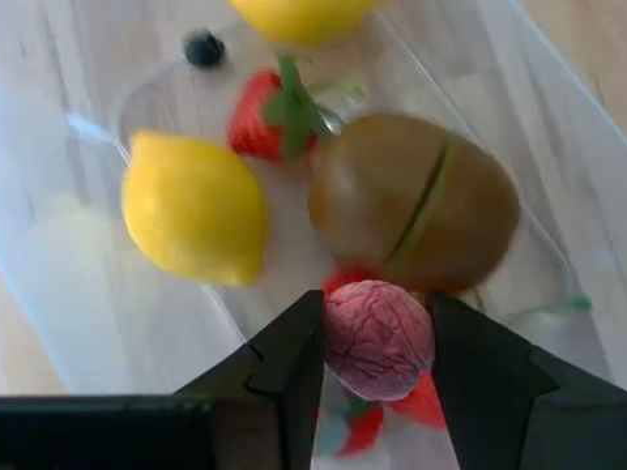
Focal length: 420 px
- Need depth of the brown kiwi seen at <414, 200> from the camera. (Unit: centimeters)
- 12.6cm
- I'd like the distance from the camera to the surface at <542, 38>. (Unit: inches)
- 6.4in
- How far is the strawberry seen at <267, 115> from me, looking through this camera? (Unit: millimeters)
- 143mm
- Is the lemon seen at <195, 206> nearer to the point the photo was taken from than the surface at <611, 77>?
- yes
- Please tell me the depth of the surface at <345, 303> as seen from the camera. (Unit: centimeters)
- 9.6cm
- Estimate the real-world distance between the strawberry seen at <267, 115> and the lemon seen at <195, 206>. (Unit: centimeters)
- 4.0cm
